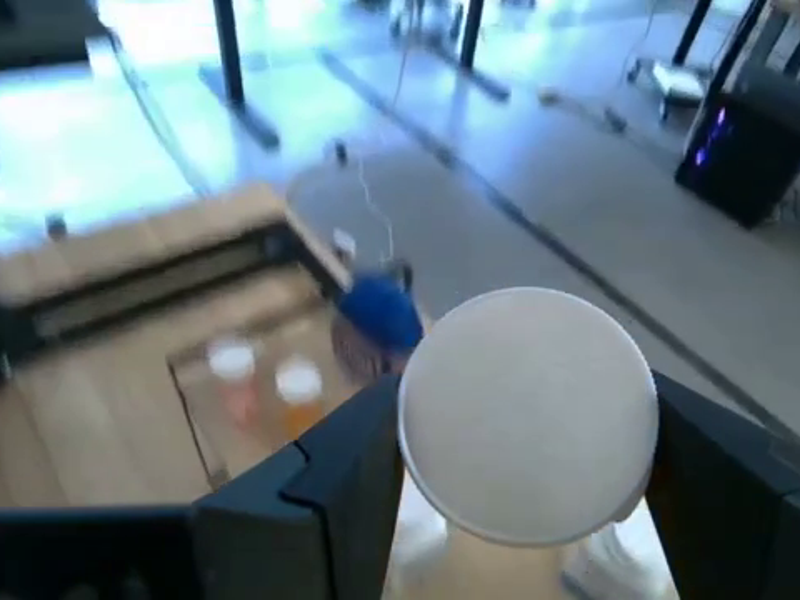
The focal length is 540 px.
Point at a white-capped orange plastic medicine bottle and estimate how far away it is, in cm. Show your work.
Location: (529, 419)
Edges: (529, 287), (529, 549)
Span in the image = 549 - 287 = 262 px
Physical span ≈ 4.4 cm
Distance = focal length × physical span / span in the image = 540 × 4.4 / 262 = 9.1 cm
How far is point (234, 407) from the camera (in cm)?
36.5
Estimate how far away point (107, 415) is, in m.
0.51
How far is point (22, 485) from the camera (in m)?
0.45
